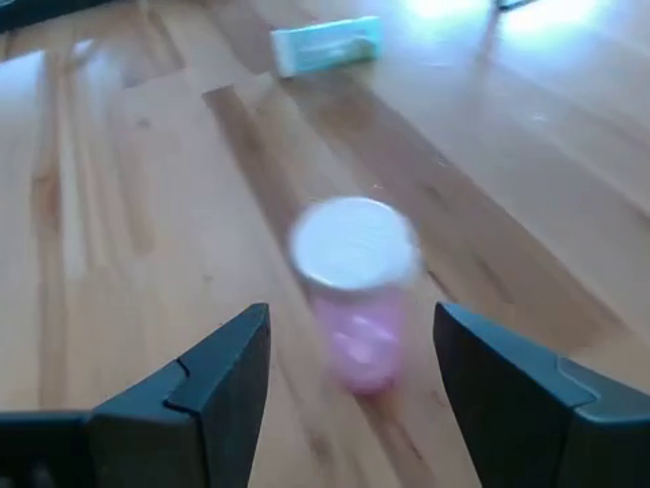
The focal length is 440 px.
1. Which is at a greater distance from the camera, the surface at column 416, row 419 or the pale green bottle at column 327, row 46?
The pale green bottle at column 327, row 46.
2. Which is at a greater distance from the camera, the surface at column 398, row 50 or the surface at column 240, row 262?
The surface at column 398, row 50.
3. Which is at a greater distance from the camera, the surface at column 248, row 118 or the surface at column 392, row 389?
The surface at column 248, row 118.
4. Depth of the surface at column 19, row 125 from the viewer? No need to be exact.
Approx. 27 cm.
5. What's the range from the camera to the surface at column 435, row 69? No need to be exact.
Approx. 25 cm.
6. What is the true 3D distance from the pale green bottle at column 327, row 46 to the surface at column 19, row 125? No need to be exact.
Approx. 20 cm.
7. Estimate the real-world distance between the surface at column 240, row 262 and the surface at column 416, row 419. No need to be exact.
Approx. 9 cm.
